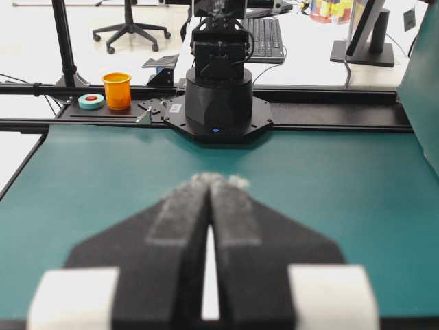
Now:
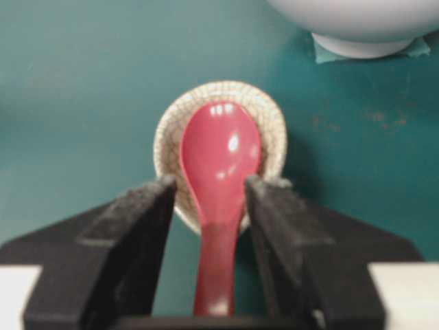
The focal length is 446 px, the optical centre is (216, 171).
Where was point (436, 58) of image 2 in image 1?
out of view
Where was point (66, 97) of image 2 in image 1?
out of view
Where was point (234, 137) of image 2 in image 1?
out of view
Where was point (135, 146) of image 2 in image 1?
out of view
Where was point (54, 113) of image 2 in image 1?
out of view
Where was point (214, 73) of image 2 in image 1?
out of view
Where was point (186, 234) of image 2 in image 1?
out of view
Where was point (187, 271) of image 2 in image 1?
out of view
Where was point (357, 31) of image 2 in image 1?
out of view
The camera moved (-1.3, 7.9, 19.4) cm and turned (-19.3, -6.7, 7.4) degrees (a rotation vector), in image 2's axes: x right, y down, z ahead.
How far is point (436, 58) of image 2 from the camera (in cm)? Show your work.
In image 1: out of view, so can't triangulate
Depth: about 25.5 cm
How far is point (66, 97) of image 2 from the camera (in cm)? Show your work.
In image 1: out of view, so can't triangulate
Depth: about 28.5 cm
